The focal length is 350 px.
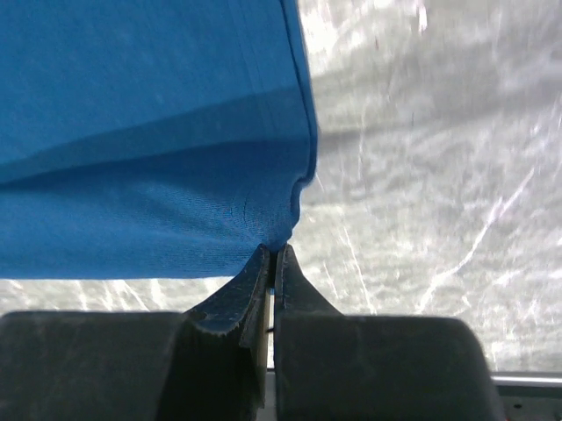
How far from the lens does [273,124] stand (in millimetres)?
191

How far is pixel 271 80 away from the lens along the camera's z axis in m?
0.177

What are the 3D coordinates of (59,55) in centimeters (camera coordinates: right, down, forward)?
(-12.5, -8.4, 18.6)

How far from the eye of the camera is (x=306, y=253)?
246mm

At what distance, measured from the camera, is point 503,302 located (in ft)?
0.788

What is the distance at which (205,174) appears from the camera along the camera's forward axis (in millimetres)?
205

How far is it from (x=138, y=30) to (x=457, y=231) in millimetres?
212

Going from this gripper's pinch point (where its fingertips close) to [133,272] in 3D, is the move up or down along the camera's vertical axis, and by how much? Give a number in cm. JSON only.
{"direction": "down", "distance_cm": 3.3}

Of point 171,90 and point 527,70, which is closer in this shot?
point 527,70

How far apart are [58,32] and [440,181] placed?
0.222 meters

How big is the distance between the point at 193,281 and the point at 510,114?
0.816 feet

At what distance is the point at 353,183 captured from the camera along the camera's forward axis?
207 mm

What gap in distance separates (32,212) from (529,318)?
14.53 inches

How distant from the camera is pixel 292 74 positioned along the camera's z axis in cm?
17.4

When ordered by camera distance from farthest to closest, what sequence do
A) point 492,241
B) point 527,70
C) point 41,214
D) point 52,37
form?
point 41,214
point 492,241
point 52,37
point 527,70

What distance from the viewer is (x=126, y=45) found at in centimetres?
17.7

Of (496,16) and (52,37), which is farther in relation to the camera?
(52,37)

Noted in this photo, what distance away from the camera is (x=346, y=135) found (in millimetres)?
190

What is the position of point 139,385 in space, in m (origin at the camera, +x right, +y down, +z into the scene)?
(-0.013, 0.015, 0.029)

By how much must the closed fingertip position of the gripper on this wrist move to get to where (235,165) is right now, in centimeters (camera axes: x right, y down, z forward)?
(-2.5, -4.4, 5.1)

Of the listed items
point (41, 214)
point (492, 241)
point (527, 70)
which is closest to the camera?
point (527, 70)

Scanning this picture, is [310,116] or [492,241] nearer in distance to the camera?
[310,116]

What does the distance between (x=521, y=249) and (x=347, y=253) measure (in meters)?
0.108

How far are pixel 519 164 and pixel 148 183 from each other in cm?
21.2

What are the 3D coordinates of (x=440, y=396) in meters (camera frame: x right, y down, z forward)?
(0.013, 0.016, 0.029)

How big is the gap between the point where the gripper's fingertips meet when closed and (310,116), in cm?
8.0

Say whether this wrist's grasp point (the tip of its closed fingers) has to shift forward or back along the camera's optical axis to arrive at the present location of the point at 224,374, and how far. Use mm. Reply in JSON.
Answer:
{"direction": "back", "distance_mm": 95}
